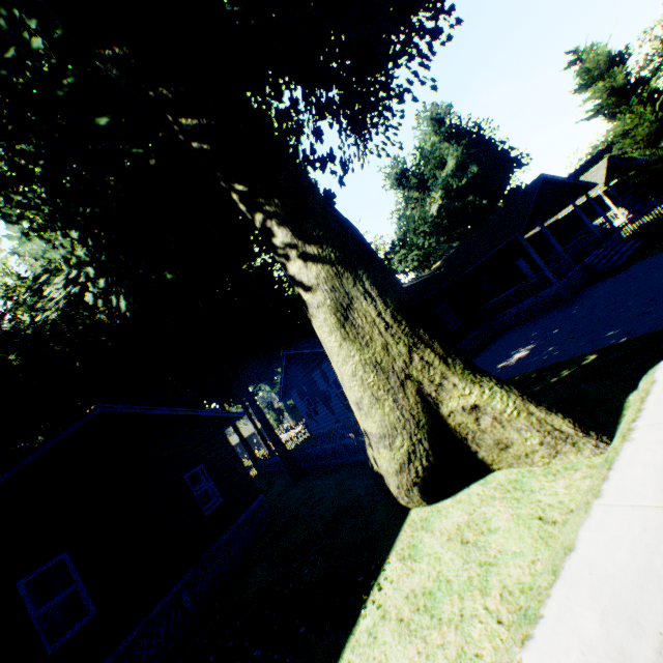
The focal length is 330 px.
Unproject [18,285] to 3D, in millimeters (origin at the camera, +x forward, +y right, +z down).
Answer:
(14141, -13367, -1966)

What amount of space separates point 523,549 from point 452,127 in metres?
53.0

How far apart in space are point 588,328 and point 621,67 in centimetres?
2395

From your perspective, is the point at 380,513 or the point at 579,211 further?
the point at 579,211

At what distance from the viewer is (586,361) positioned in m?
8.95

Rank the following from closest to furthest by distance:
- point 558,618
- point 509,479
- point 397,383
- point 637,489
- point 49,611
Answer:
point 558,618, point 637,489, point 509,479, point 397,383, point 49,611

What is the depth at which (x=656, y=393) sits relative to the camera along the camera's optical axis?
567 cm

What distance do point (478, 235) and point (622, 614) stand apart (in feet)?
75.6

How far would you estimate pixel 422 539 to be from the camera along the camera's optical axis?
6.17 metres

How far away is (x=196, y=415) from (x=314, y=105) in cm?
1426

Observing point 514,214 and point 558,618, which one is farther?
point 514,214

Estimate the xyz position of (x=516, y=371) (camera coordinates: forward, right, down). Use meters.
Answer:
(11.91, 6.65, 1.43)

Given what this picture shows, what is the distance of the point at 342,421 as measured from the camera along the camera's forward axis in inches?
791

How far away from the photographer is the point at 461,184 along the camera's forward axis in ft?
150

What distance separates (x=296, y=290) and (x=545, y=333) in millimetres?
11528

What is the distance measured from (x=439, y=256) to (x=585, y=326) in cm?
4596

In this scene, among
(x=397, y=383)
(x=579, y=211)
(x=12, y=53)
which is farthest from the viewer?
(x=579, y=211)

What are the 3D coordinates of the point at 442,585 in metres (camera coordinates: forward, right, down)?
(4.82, 1.62, 3.70)

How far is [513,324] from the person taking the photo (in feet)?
69.3

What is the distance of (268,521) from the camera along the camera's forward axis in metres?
13.9

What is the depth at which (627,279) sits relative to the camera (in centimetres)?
1411

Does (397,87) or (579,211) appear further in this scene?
(579,211)

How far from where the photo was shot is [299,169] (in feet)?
28.9
